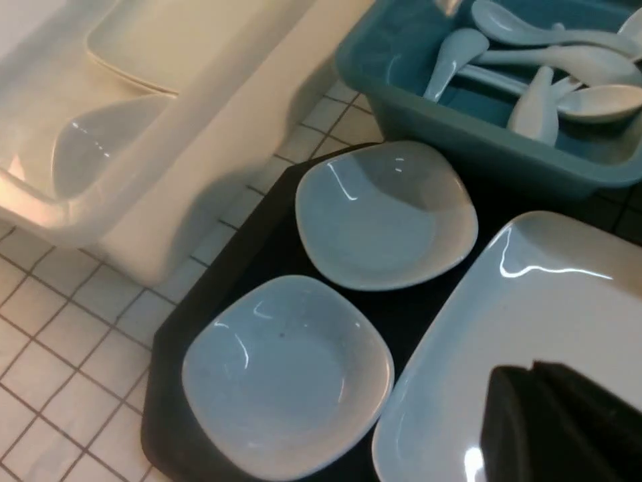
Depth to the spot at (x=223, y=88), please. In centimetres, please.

Somewhere near 38.8cm.

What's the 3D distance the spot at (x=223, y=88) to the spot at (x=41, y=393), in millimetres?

257mm or so.

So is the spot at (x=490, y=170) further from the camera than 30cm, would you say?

Yes

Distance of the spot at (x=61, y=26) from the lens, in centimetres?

66.4cm from the camera.

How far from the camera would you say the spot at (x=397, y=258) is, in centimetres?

The camera is 46.0cm from the spot at (x=397, y=258).

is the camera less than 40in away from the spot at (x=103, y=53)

Yes

